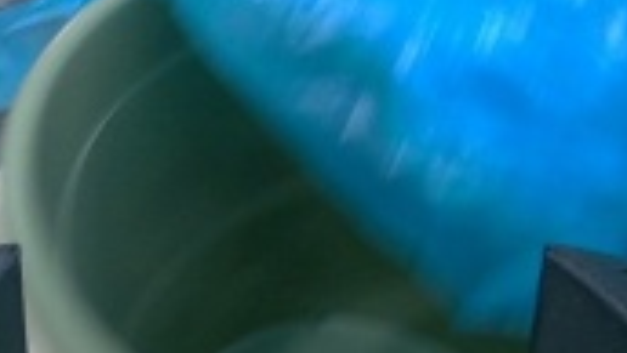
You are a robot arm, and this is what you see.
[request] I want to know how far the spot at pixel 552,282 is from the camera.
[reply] around 3.9 inches
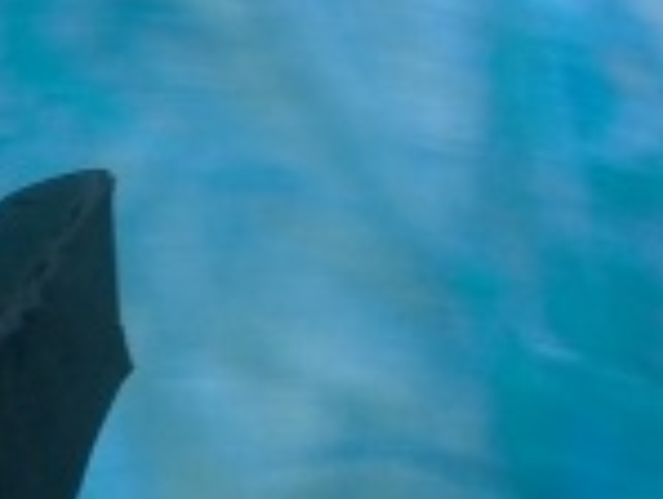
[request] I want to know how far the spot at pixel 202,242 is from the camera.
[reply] around 8.0 inches
